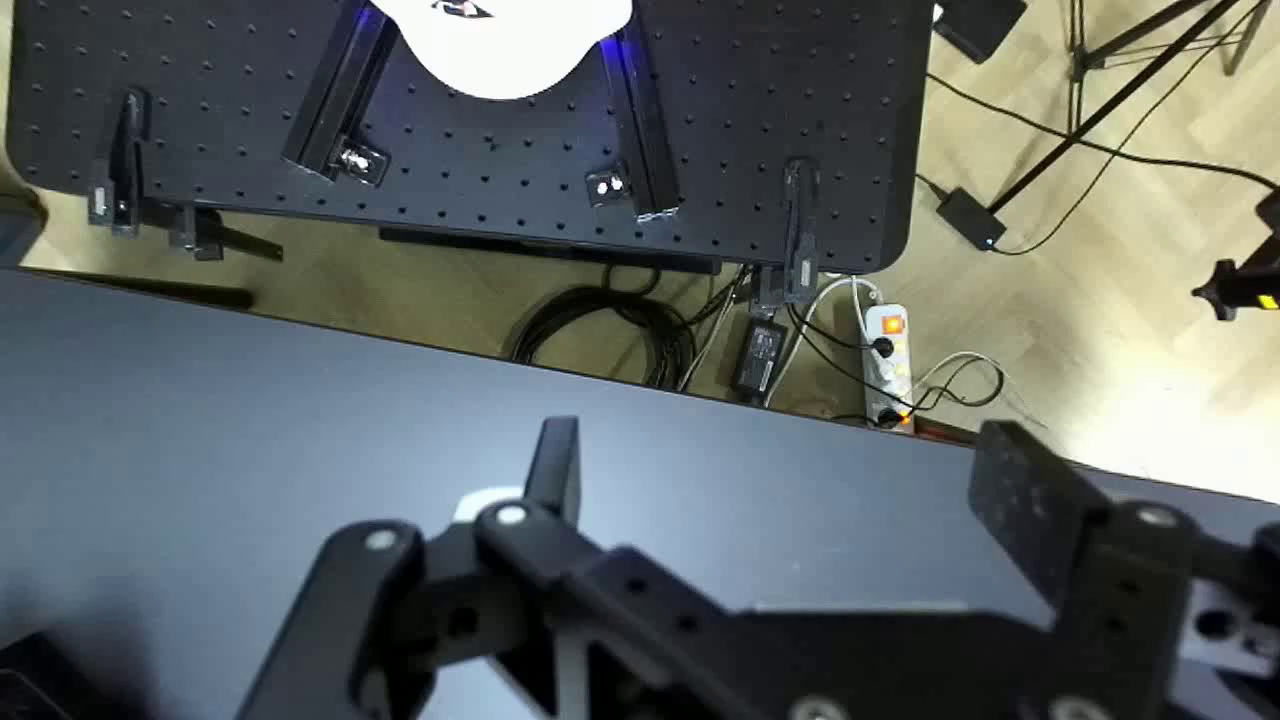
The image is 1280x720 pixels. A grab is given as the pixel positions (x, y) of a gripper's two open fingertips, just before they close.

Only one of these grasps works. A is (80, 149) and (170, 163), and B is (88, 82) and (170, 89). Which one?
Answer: A

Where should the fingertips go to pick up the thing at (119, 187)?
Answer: [[86, 170], [168, 193]]

